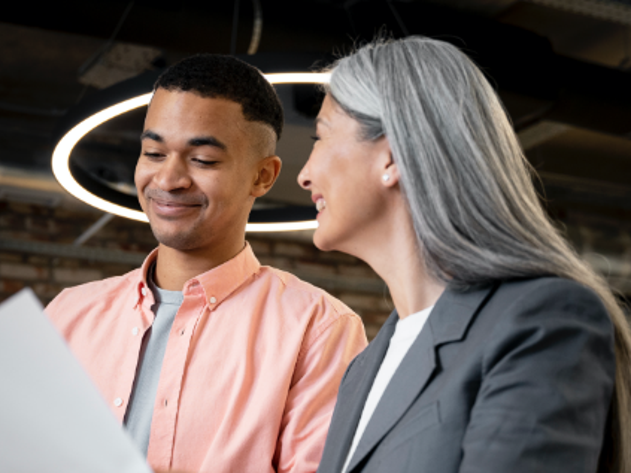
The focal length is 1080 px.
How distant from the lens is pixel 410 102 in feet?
4.27

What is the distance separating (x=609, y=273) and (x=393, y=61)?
6247mm

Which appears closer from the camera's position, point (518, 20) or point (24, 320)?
point (24, 320)

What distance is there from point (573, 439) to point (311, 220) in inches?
92.1

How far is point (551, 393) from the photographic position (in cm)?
105

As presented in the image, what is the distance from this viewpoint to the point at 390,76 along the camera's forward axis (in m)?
1.34

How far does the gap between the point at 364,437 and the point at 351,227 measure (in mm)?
301

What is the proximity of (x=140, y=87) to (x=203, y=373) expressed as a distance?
3.82 ft

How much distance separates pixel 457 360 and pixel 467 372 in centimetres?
4

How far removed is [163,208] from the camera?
1.77 meters

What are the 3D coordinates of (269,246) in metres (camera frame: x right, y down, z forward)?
(-0.29, 0.07, 6.90)

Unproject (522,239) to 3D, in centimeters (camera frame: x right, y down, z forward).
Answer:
(23, 0, 124)

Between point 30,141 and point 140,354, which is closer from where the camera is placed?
point 140,354

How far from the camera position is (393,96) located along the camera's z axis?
1.32m

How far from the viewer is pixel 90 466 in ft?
2.66

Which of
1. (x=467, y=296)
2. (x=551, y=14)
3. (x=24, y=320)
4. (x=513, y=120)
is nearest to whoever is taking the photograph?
(x=24, y=320)

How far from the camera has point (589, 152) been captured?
23.5 feet

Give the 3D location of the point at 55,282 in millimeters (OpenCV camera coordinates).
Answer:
(-1539, 275, 6334)

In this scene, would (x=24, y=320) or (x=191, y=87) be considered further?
(x=191, y=87)

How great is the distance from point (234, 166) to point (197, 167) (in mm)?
65

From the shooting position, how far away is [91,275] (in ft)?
21.2

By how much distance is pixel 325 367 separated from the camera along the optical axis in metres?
1.69

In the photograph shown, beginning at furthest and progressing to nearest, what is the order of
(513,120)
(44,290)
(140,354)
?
(44,290), (513,120), (140,354)
